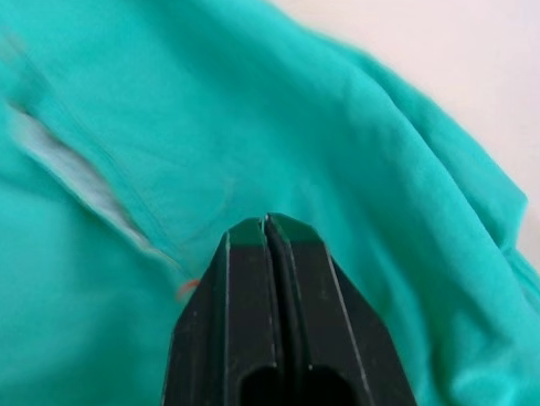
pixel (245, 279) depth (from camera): 2.6in
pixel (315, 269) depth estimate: 2.7in
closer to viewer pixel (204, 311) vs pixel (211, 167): Pixel (204, 311)
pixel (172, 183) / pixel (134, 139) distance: 0.7in
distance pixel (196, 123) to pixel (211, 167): 0.6in
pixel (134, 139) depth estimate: 4.6in
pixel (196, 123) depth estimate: 4.8in
